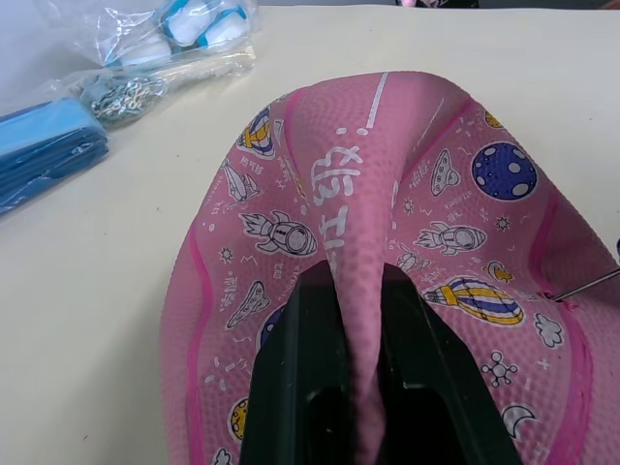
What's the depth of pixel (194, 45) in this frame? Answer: 52.1 centimetres
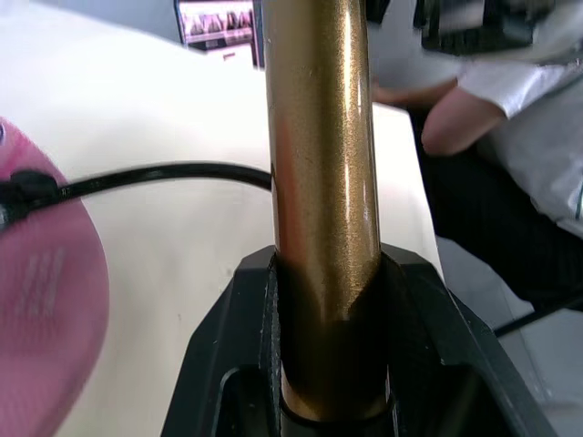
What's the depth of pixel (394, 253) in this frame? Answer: 8.1 centimetres
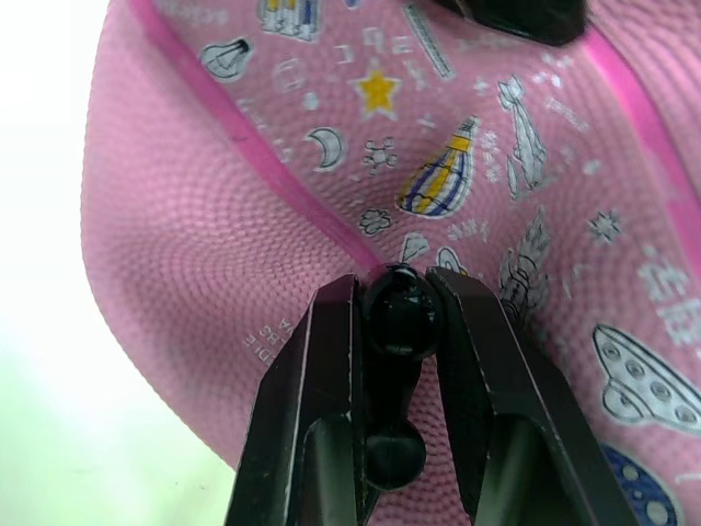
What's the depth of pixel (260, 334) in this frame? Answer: 9.9 centimetres
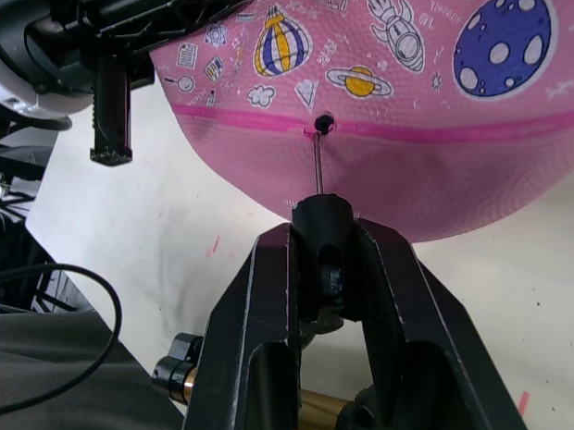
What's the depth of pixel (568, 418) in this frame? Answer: 13.7 centimetres
